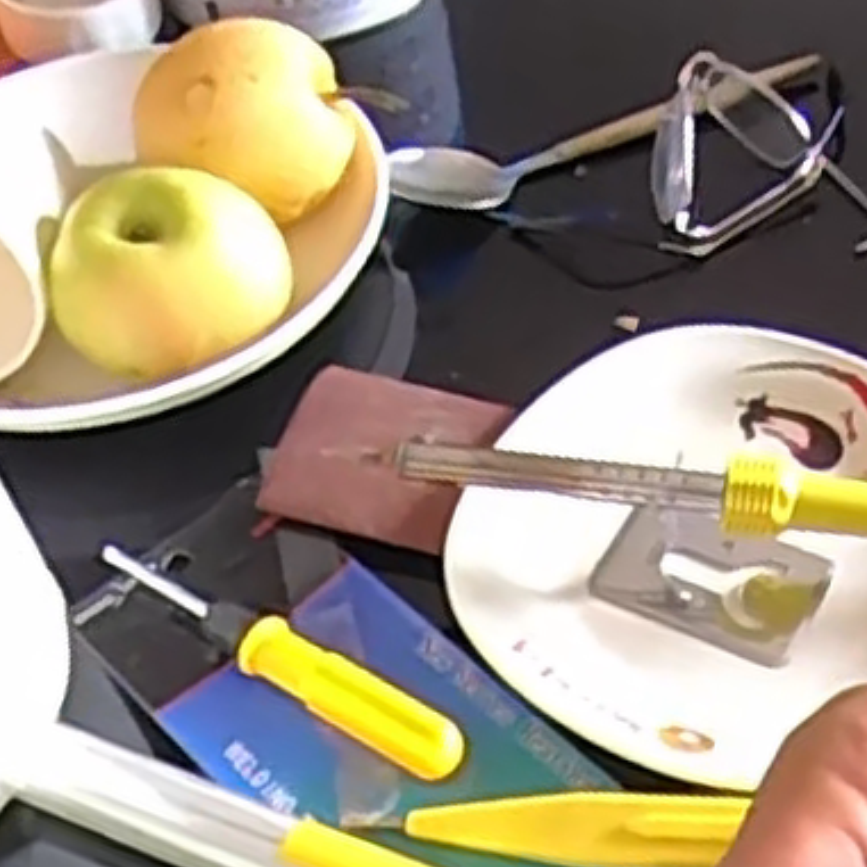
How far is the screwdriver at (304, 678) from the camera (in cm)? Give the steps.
Edge pixels: (102, 548), (461, 766)
Real size across the view: about 12.7 cm
Apparent size = sqrt((461 - 102)^2 + (766 - 548)^2) = 420 px
Focal length: about 1490 px
Distance from the camera = focal length * real size / apparent size = 1490 * 12.7 / 420 = 45.1 cm
